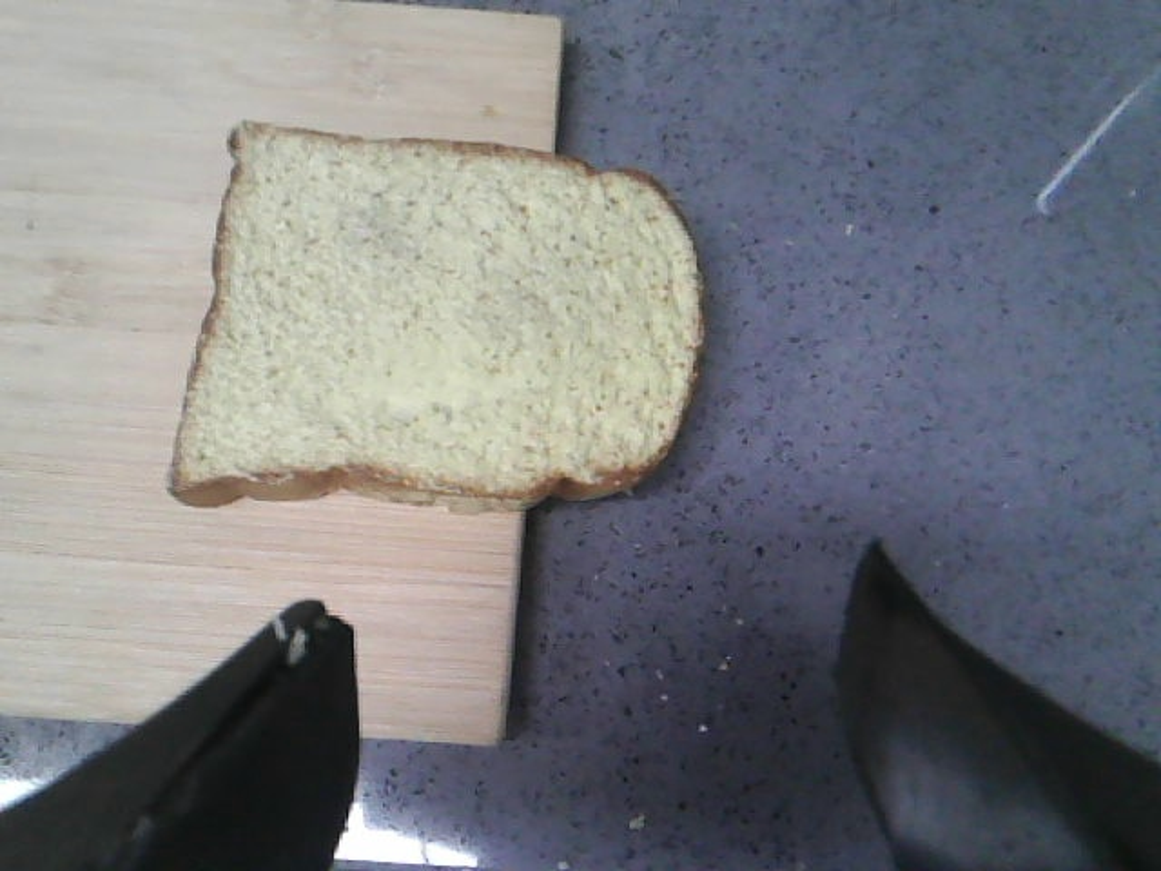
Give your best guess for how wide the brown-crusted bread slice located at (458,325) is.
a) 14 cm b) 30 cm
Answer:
a
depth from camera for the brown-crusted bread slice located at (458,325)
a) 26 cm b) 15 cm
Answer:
a
